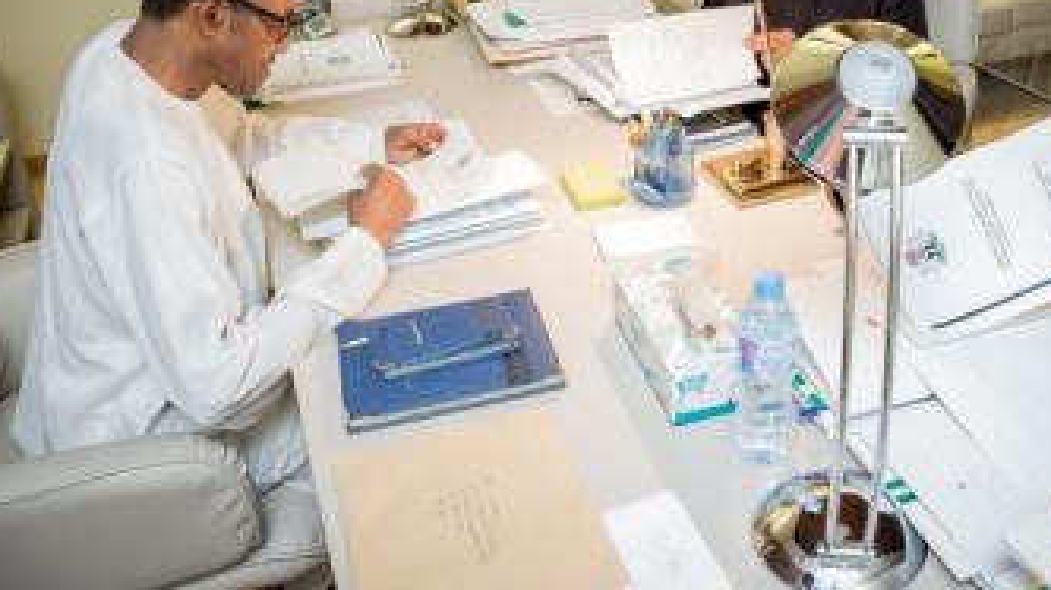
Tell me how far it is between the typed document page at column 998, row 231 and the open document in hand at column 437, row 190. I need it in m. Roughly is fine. 0.6 m
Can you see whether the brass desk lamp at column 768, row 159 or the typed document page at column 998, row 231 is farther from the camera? the brass desk lamp
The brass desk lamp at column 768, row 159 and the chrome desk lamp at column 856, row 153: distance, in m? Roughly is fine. 0.7 m
